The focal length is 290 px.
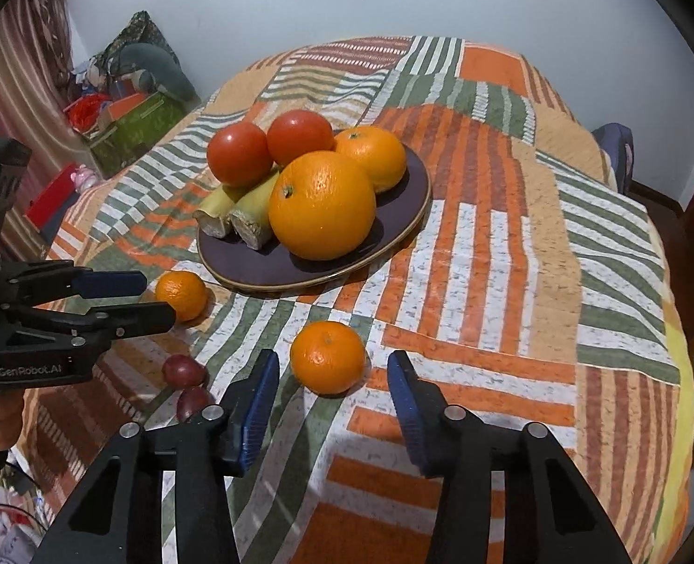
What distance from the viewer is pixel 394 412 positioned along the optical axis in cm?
12.0

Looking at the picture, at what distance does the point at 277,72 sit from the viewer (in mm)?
394

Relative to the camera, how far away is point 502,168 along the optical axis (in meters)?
0.21

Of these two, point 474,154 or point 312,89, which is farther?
point 312,89

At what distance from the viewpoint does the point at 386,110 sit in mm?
312

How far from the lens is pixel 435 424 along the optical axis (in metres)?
0.07

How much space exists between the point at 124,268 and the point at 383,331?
260 mm

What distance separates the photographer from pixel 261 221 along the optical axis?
0.19 m

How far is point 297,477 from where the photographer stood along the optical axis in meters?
0.10

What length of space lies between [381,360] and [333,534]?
0.09m

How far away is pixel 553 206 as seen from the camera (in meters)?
0.18

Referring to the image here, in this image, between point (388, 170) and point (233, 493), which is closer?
point (233, 493)

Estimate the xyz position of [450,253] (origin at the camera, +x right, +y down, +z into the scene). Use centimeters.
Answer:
(6.2, -1.7, 16.4)

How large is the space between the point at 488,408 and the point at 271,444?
0.10 meters

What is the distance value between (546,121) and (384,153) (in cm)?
29.1

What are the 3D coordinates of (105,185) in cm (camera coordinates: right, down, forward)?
(-35.4, -14.7, 29.6)

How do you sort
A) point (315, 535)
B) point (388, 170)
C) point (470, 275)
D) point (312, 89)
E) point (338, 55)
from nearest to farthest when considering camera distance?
1. point (315, 535)
2. point (470, 275)
3. point (388, 170)
4. point (312, 89)
5. point (338, 55)
